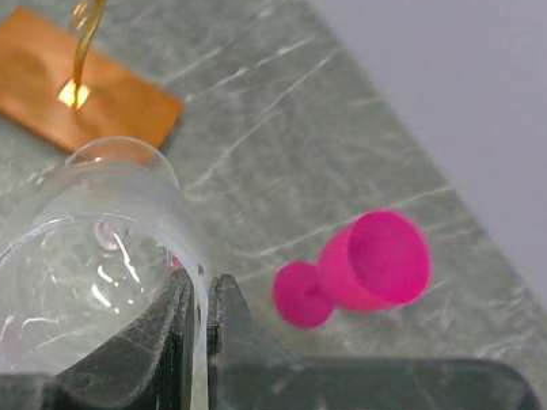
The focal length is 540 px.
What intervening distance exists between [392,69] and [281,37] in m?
0.15

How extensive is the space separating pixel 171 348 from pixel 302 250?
20.88 inches

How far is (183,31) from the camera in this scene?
26.00 inches

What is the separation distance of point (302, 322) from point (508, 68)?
0.35m

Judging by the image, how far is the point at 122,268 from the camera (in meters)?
0.16

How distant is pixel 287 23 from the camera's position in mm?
730

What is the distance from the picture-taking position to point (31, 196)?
51.8cm

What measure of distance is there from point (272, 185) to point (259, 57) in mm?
178

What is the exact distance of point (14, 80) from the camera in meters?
0.53

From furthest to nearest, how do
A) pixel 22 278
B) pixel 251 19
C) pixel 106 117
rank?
pixel 251 19, pixel 106 117, pixel 22 278

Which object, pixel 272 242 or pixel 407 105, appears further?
pixel 407 105

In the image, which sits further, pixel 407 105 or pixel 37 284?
pixel 407 105

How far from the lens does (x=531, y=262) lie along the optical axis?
70.5 cm

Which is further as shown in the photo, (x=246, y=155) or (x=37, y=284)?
(x=246, y=155)

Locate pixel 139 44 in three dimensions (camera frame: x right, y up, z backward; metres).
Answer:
(-0.161, 0.192, -0.630)

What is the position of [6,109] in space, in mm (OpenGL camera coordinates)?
(-271, 97, -519)

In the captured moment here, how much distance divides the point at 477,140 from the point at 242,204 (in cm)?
30.2

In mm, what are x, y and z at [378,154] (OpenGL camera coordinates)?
(134, 66, -709)

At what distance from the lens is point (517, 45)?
58.4cm

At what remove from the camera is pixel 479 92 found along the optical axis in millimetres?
643

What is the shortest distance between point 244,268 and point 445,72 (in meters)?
0.34

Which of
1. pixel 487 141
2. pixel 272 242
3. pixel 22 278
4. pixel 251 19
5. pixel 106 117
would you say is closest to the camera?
pixel 22 278

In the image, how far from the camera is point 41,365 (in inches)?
5.56
